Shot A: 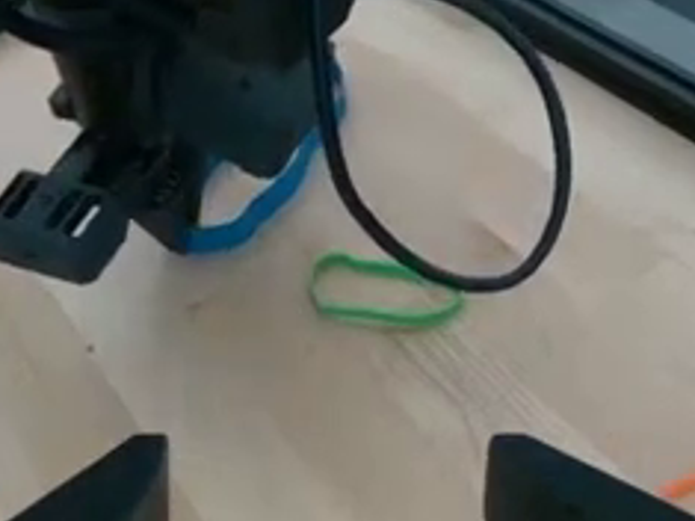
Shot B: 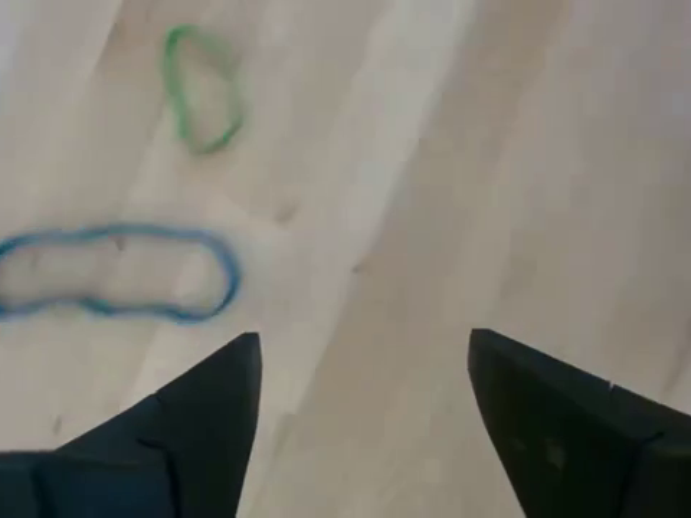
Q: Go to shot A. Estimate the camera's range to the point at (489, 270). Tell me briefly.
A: Maybe 44.4cm.
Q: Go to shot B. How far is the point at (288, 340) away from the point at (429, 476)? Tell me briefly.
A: 11.3cm or so.
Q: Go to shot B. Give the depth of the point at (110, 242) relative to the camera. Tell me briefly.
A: 26.1cm.
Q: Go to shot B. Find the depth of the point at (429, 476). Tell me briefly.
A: Somewhere near 26.8cm.
